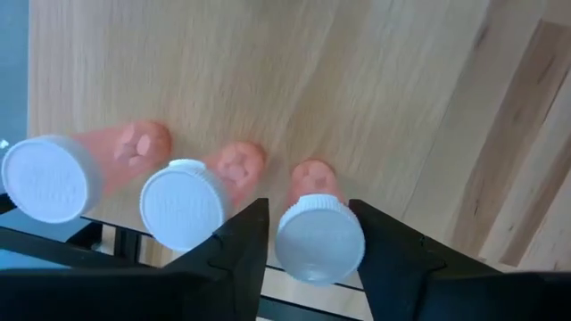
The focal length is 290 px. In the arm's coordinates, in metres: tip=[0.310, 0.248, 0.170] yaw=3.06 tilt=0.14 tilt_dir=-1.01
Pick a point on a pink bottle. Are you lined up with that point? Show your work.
Pink bottle: at (316, 227)
Where the gripper would land: (314, 213)
Gap right in the image: about 0.000 m
Gap up in the image: about 0.007 m, after correcting for the viewing angle (in raw pixels, the point is below the landing spot)
Image right, in the arm's axes = (cos(yaw), sin(yaw)) = (cos(3.06), sin(3.06)) = (-0.997, 0.082)
Image up, in the arm's axes = (-sin(yaw), cos(yaw)) = (-0.082, -0.997)
Move = gap right * image right + gap up * image up = 0.000 * (-0.997, 0.082) + 0.007 * (-0.082, -0.997) = (-0.001, -0.007) m
Target = tip + move = (0.310, 0.248) + (-0.001, -0.007) = (0.309, 0.241) m
Length of the move = sqrt((-0.001)^2 + (-0.007)^2) = 0.007 m
Lined up (within 0.02 m)? 0.007 < 0.02, so yes
